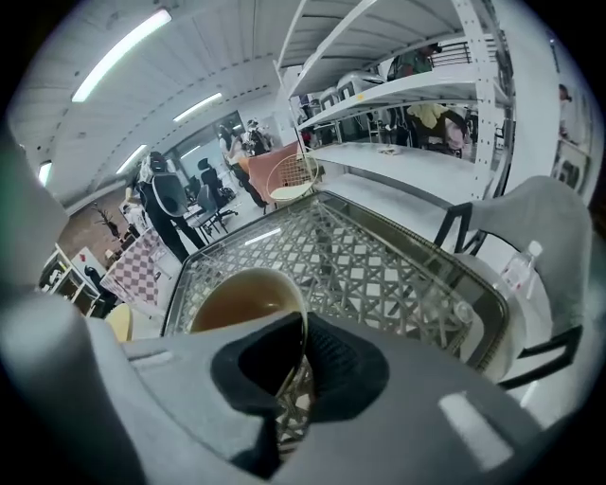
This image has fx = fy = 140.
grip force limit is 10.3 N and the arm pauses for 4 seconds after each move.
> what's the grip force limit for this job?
the grip force limit is 10.3 N.
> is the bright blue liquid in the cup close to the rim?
the liquid in the cup is actually brown, not bright blue.
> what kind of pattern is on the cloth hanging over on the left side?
it has a checkered pattern of light and darker pinkish squares.
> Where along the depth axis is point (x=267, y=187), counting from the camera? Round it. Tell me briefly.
About 133 centimeters from the camera.
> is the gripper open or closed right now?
closed on the cup's rim
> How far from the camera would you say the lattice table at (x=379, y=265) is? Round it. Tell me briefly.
24 centimeters or so.
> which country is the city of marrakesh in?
morocco
